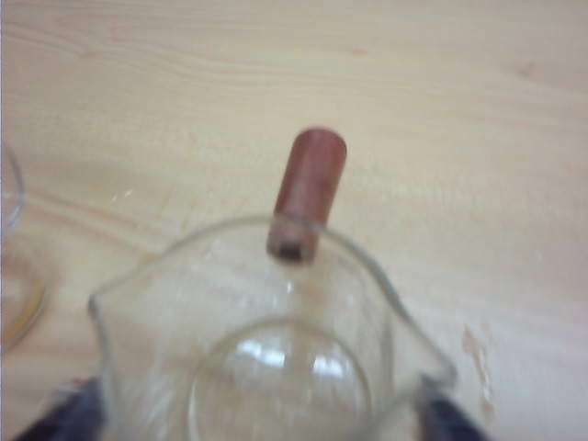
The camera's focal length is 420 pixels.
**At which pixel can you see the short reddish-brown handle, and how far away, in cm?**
(308, 192), 12 cm

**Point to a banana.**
I can't answer that: there isn't a banana in the photo.

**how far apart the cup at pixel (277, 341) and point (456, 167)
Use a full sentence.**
The segment joining the cup at pixel (277, 341) and point (456, 167) has a length of 11 cm.

